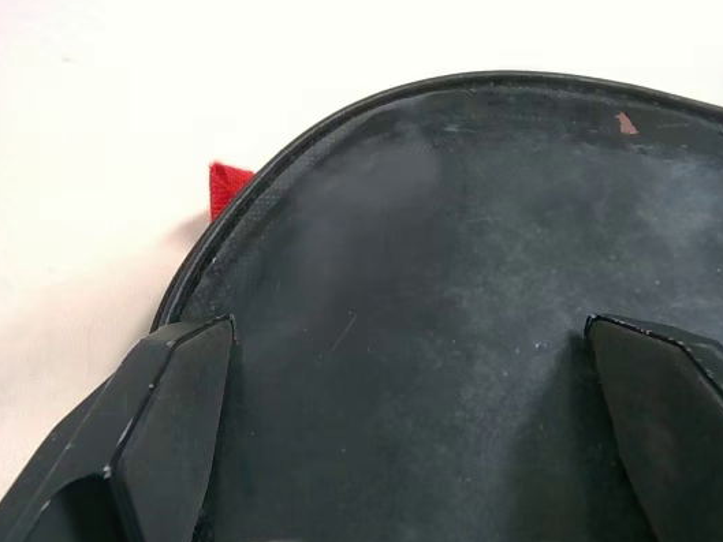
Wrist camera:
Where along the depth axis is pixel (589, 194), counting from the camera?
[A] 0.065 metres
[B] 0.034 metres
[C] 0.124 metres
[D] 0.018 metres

[C]

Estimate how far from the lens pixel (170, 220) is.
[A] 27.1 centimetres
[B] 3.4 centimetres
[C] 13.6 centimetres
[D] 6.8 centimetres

[C]

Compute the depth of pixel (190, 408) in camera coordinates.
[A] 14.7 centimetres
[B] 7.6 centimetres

[B]

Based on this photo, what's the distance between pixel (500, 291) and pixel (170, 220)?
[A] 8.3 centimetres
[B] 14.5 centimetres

[A]

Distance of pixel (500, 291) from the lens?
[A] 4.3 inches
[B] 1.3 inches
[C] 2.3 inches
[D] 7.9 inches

[A]

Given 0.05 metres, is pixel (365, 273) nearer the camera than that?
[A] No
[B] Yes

[A]

